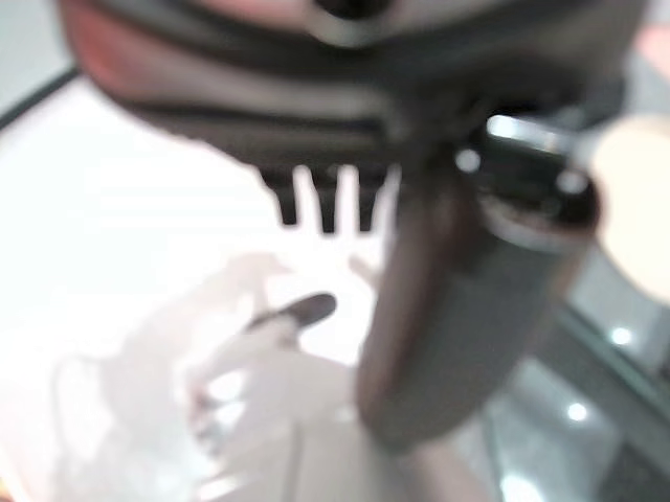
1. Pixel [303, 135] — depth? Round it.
The camera is 5 cm from pixel [303, 135].
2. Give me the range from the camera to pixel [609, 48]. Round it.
Its depth is about 4 cm.
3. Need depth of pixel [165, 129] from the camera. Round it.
About 5 cm.
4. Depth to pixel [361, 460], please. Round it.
The depth is 13 cm.
